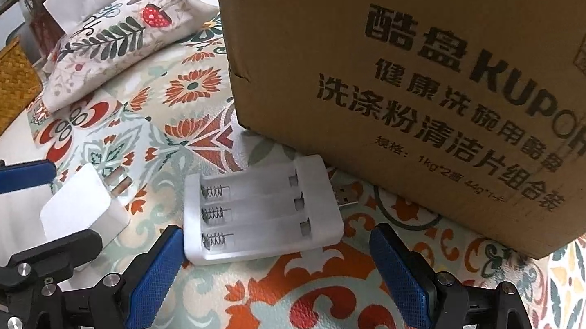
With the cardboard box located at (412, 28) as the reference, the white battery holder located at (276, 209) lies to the left in the picture.
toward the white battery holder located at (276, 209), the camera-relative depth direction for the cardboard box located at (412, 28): farther
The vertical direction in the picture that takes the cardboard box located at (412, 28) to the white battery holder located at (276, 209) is down.
